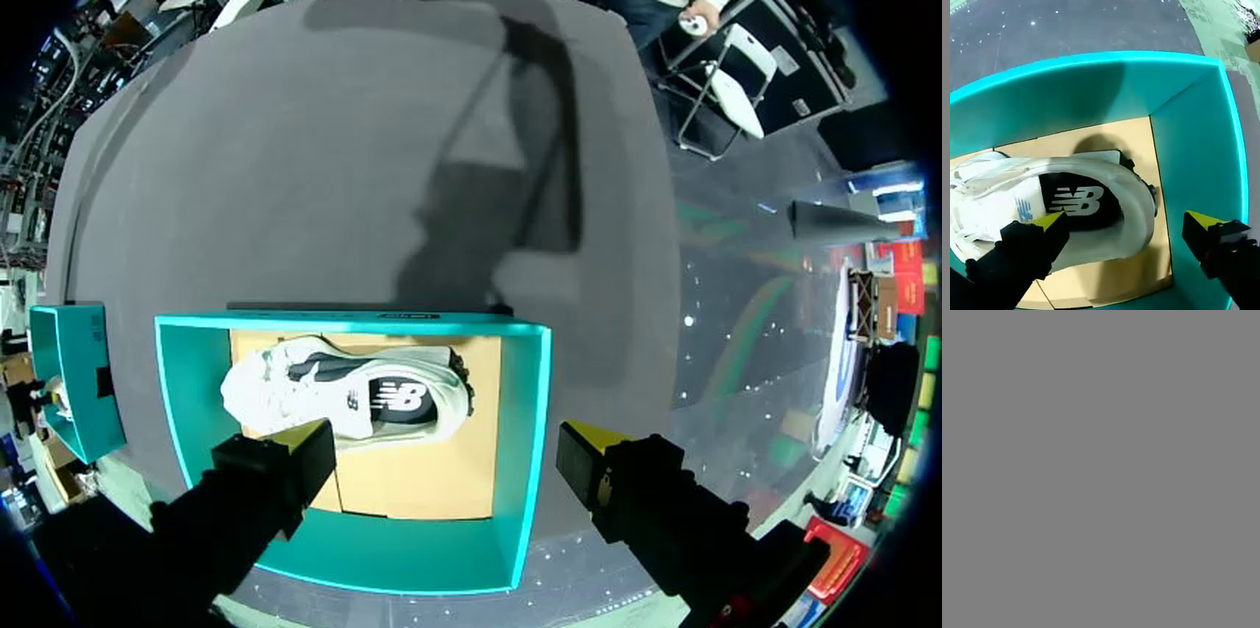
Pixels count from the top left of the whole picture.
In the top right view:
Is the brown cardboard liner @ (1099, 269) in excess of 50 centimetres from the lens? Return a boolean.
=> False
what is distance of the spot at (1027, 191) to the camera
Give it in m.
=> 0.121 metres
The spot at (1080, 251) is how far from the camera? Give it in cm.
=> 11.8 centimetres
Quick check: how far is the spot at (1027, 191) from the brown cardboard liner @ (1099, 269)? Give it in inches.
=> 6.3 inches
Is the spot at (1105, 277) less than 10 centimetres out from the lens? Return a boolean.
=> False
